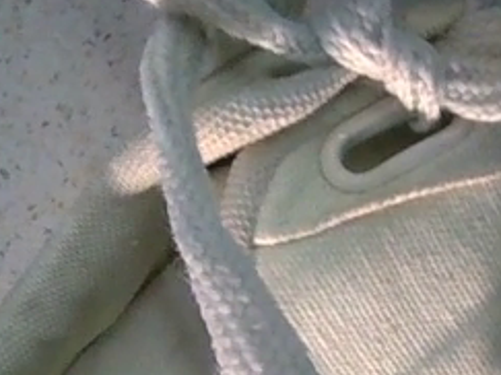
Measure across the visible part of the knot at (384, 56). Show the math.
Actual span ≈ 2.0 cm
Edge pixels: (340, 6), (439, 119)
Span in the image = sqrt((439 - 340)^2 + (119 - 6)^2) = 150 px
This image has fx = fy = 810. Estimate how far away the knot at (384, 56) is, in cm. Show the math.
Distance = focal length * actual span / span in the image = 810 * 2.0 / 150 = 10.8 cm
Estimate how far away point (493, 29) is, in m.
0.114
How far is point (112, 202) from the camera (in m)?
0.126
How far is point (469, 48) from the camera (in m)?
0.115
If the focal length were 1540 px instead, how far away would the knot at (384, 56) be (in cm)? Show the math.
Distance = focal length * actual span / span in the image = 1540 * 2.0 / 150 = 20.5 cm
